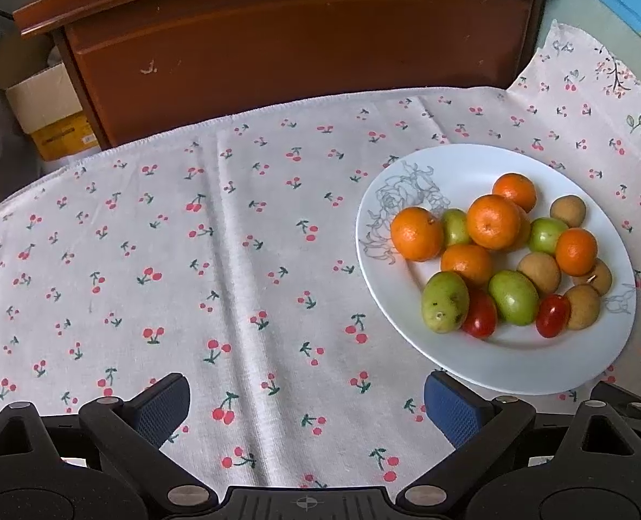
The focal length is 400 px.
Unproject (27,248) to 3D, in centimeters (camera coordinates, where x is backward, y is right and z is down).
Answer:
(-27.8, -24.8, -1.3)

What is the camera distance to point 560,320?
0.677 ft

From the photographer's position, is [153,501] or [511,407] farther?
[511,407]

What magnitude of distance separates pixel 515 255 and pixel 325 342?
13.9cm

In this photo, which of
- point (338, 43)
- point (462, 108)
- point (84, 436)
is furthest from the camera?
point (462, 108)

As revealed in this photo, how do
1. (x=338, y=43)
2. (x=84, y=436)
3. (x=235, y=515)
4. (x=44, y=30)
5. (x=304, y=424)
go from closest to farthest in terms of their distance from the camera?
1. (x=235, y=515)
2. (x=84, y=436)
3. (x=304, y=424)
4. (x=44, y=30)
5. (x=338, y=43)

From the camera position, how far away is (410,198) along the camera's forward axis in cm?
28.1

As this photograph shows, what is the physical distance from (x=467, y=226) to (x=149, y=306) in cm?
20.6

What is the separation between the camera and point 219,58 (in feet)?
1.021

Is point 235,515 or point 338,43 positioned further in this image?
point 338,43

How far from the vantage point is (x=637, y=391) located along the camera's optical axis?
0.633 ft

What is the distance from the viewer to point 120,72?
293mm

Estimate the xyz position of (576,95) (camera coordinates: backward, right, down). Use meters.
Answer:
(-0.312, 0.248, -0.162)

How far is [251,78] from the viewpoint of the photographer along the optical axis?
1.100ft

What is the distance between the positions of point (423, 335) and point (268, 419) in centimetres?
9.5

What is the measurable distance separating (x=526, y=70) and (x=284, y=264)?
329mm

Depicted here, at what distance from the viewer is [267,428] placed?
0.652ft

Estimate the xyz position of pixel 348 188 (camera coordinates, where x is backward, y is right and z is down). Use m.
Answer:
(-0.301, 0.021, -0.054)

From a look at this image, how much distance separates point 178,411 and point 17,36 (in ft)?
2.252

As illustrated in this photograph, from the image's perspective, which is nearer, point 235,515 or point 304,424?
point 235,515

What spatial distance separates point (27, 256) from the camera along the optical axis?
0.896ft

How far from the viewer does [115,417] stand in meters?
0.082
